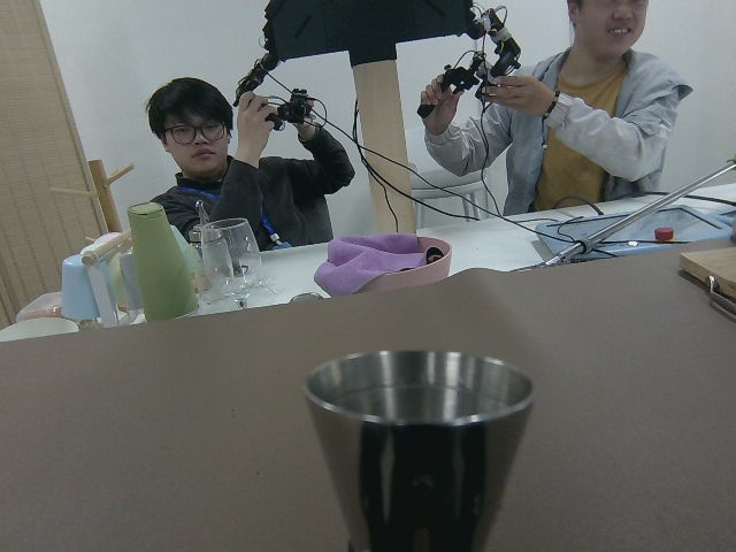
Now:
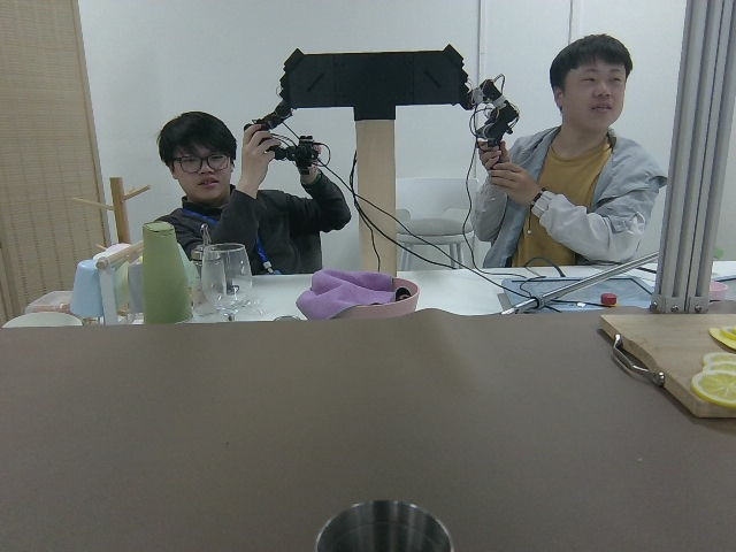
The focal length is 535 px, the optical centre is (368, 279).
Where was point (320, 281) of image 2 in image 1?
[338, 250]
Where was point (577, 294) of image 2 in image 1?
[626, 233]
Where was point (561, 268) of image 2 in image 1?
[597, 205]
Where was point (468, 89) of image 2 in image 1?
[474, 15]
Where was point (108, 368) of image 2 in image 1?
[105, 383]
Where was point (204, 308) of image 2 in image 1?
[211, 295]
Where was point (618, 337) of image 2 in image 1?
[712, 279]
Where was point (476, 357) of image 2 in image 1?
[543, 321]
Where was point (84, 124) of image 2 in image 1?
[60, 110]
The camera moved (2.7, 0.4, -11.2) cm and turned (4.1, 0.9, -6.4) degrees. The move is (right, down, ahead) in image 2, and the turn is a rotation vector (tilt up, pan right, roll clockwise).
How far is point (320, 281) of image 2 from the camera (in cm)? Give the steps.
Match in image 1: (338, 250)
Lens distortion: small
Corrected for the turn = (338, 250) rotated by (-4.1, -0.9, 6.4) degrees = (331, 285)
Parallax in x = 331 - 320 = 11 px
Pixels from centre = 331 - 368 = -37 px
Depth = (focal length * move right - pixels from centre * move ahead) / parallax = (535 * 2.7 - (-37) * (-11.2)) / 11 = (1444.5 - 414.4) / 11 = 1030.1 / 11 = 93.6 cm
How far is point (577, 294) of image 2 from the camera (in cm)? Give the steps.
Match in image 1: (626, 233)
Lens distortion: small
Corrected for the turn = (626, 233) rotated by (-4.1, -0.9, 6.4) degrees = (617, 300)
Parallax in x = 617 - 577 = 40 px
Pixels from centre = 617 - 368 = 249 px
Depth = (focal length * move right - pixels from centre * move ahead) / parallax = (535 * 2.7 - 249 * (-11.2)) / 40 = (1444.5 - (-2788.8)) / 40 = 4233.3 / 40 = 105.8 cm
